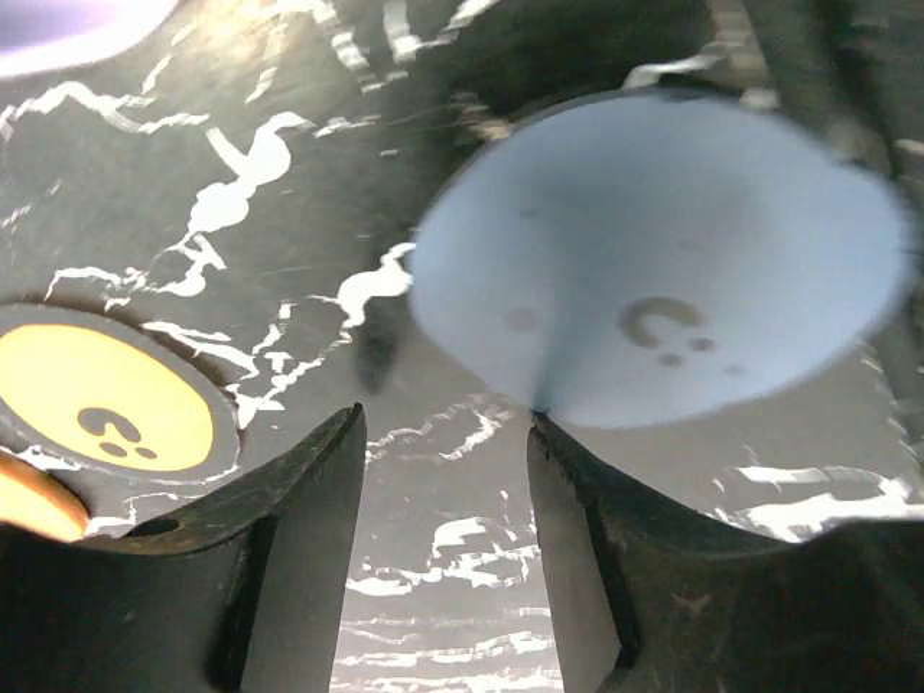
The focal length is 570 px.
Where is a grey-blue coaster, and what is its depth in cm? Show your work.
Position in the image: (653, 259)
Opposite edges: (412, 259), (910, 259)
Size in pixels = 910 - 412 = 498 px
Actual size ≈ 8.7 cm
Distance = focal length × actual size / size in pixels = 570 × 8.7 / 498 = 10.0 cm
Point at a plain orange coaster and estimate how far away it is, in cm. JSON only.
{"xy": [36, 504], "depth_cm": 21.9}
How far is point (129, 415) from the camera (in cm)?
17.2
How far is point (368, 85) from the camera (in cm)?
8.9
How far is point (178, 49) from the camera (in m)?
0.089
